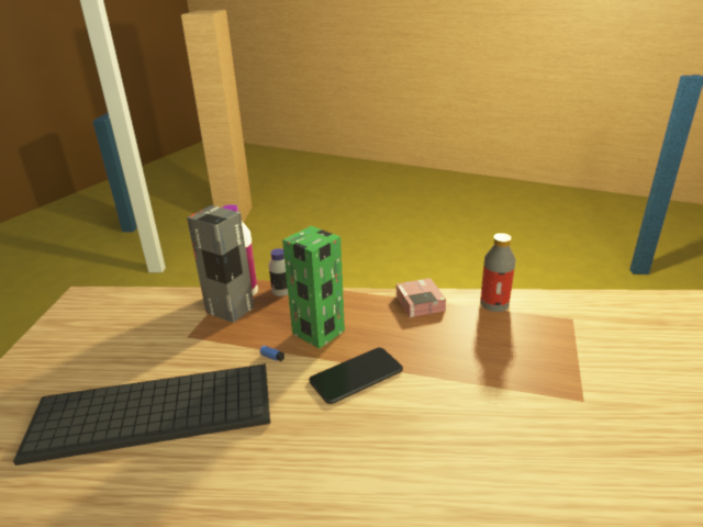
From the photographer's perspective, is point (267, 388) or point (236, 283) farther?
point (236, 283)

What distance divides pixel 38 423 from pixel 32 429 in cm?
1.3

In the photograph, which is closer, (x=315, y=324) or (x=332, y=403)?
(x=332, y=403)

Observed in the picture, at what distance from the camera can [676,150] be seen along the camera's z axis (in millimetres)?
2090

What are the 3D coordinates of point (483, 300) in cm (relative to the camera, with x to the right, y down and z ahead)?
(26.1, 7.3, 104.7)

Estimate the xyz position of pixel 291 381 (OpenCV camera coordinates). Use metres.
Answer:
(-0.100, 0.197, 0.885)

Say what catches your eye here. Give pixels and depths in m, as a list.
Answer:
- bottle (498, 275): 1.001 m
- keyboard (145, 413): 0.808 m
- box (314, 284): 0.890 m

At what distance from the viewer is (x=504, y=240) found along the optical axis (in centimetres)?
98.0

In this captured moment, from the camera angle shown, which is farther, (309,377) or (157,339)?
(157,339)

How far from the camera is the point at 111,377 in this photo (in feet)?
2.98

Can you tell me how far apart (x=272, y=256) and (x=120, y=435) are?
44.2 centimetres

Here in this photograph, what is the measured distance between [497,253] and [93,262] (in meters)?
2.24

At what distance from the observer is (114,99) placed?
83.35 inches

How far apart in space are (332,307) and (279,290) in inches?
7.82

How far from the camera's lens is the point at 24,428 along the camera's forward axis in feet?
2.66

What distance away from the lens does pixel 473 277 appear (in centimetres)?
239.5

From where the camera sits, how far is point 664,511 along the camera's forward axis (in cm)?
65.9

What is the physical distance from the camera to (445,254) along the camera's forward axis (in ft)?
8.50
